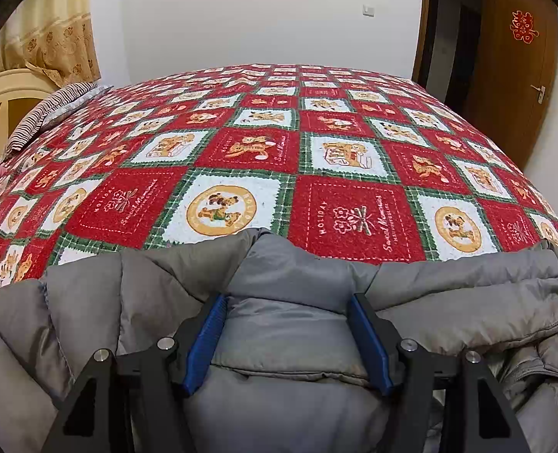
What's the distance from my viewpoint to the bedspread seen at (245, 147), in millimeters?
223mm
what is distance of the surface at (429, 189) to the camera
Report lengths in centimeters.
18.5cm
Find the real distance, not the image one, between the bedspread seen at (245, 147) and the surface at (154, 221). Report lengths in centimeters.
11.7cm
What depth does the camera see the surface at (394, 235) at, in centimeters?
14.6cm
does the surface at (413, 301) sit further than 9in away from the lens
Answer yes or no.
no
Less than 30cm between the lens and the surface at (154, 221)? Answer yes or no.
yes
